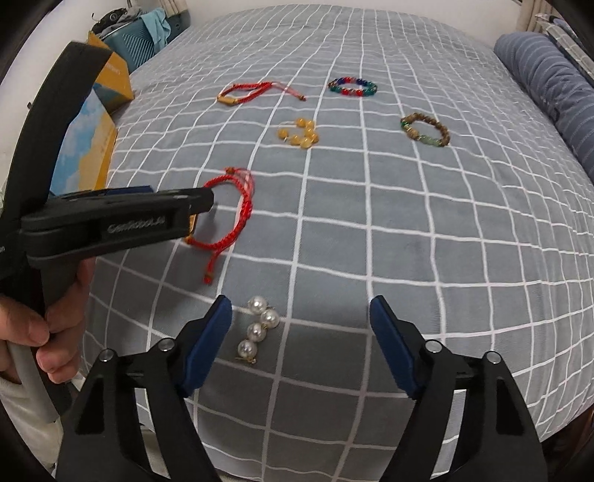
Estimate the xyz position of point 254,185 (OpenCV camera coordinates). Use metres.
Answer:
(-0.039, -0.045, 0.180)

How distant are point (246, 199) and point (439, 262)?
0.498ft

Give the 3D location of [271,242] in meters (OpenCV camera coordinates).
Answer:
(-0.022, 0.001, 0.158)

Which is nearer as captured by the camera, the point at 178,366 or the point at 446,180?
the point at 178,366

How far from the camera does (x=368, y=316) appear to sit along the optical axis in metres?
0.13

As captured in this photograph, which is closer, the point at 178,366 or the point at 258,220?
the point at 178,366

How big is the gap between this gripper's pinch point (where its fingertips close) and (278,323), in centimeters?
2.1

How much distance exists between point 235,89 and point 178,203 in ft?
0.88

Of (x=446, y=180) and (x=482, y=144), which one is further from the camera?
(x=482, y=144)

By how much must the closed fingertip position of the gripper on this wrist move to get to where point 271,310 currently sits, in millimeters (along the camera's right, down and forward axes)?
(-20, 6, 4)

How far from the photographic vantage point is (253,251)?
0.16 m

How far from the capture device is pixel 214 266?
0.15 m

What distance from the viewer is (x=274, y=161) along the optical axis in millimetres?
189

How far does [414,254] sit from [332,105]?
19.2 centimetres

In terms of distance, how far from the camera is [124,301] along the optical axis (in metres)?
0.14

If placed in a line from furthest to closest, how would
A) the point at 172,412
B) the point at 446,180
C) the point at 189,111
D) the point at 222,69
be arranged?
the point at 222,69 > the point at 189,111 > the point at 446,180 > the point at 172,412

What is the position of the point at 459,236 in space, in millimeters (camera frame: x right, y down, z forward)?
(122, -4, 147)

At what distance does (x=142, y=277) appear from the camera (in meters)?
0.15

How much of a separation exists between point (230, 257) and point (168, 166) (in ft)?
0.45

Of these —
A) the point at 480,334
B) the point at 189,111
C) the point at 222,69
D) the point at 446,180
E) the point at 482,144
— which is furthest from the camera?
the point at 222,69

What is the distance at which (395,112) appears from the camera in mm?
220

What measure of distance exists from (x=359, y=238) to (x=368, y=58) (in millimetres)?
429

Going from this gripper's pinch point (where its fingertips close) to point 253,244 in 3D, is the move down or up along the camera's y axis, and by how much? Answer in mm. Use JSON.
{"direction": "up", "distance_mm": 34}

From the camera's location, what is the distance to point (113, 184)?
200mm

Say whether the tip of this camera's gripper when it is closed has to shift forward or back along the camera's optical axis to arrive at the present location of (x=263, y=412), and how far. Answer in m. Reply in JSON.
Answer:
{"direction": "back", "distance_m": 0.025}

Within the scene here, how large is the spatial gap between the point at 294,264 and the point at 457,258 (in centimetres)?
12.0

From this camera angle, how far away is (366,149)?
0.619ft
